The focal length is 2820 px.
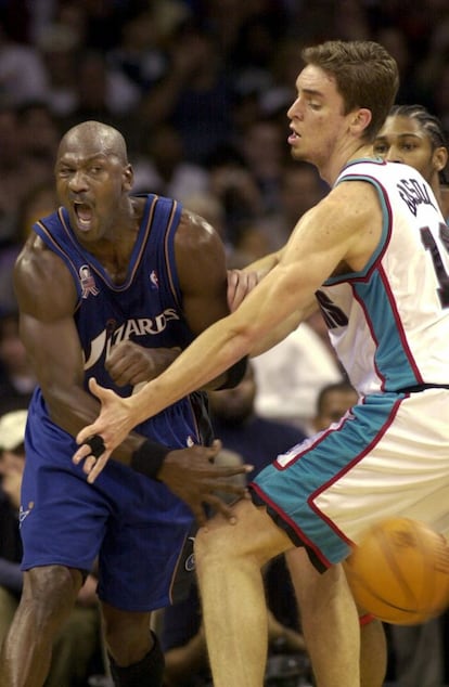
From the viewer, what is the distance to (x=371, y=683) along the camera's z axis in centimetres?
1054

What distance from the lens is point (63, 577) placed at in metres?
10.0

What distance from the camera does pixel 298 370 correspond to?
17859 millimetres

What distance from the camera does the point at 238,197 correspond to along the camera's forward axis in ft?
68.8

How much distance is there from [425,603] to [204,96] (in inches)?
582

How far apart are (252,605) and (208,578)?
0.17 metres

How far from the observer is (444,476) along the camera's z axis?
9180 millimetres

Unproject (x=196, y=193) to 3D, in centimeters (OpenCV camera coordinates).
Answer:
(-21, -112, 2094)

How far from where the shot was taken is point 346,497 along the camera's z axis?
915 cm

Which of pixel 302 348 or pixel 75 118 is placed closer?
pixel 302 348

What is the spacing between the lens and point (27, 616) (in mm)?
9766

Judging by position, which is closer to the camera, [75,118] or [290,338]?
[290,338]

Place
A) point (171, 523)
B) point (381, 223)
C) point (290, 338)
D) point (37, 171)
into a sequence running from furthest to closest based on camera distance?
1. point (37, 171)
2. point (290, 338)
3. point (171, 523)
4. point (381, 223)

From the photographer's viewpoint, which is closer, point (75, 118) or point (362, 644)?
point (362, 644)

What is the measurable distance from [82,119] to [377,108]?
1253 cm

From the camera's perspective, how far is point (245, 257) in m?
18.2

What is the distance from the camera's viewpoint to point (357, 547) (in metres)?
9.27

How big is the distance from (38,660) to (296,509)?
1.15 meters

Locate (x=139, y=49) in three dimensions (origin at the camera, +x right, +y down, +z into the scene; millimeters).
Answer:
(-725, -2506, 24000)

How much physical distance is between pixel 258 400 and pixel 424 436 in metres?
8.85

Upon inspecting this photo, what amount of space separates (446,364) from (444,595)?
0.76 metres

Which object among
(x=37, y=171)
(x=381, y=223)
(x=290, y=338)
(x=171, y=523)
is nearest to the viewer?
(x=381, y=223)

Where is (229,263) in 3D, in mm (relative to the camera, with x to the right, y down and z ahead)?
(30, -482, 17047)
